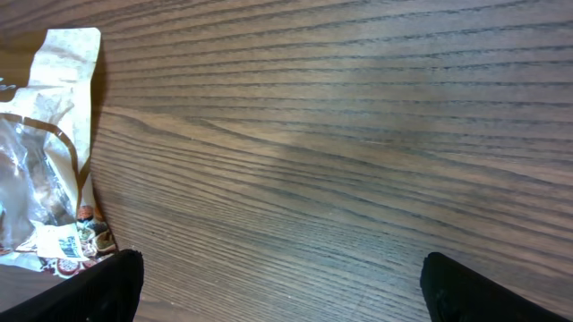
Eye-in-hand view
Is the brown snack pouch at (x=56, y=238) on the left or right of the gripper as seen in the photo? left
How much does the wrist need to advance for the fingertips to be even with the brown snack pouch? 11.6cm
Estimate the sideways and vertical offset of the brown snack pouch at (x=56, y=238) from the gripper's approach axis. left: 18.9cm / down: 8.7cm
